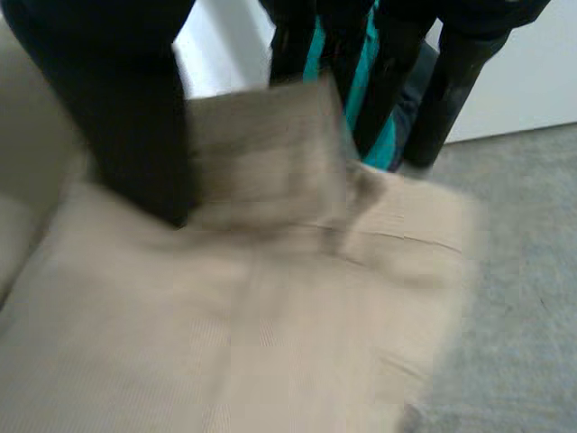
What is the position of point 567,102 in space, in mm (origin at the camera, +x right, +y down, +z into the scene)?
(591, -233, 737)

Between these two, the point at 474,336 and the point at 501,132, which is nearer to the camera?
the point at 474,336

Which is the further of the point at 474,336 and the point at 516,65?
the point at 516,65

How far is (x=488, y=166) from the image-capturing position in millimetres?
773

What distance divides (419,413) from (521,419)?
138mm

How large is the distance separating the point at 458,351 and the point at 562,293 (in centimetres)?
19.1

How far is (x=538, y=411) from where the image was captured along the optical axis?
0.499 m

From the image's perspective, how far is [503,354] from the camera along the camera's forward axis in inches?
21.93

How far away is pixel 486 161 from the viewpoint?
78.2 cm

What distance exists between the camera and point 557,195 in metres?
0.671

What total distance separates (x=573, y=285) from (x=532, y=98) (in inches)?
16.03

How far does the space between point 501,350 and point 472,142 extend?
1.573ft

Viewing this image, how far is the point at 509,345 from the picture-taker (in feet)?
1.838

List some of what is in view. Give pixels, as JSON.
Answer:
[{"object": "cloth", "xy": [261, 149]}]

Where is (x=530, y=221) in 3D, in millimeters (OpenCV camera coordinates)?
(462, 15, 663)

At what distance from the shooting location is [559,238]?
2.047ft

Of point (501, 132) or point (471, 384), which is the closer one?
point (471, 384)

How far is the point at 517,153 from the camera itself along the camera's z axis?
76.1cm
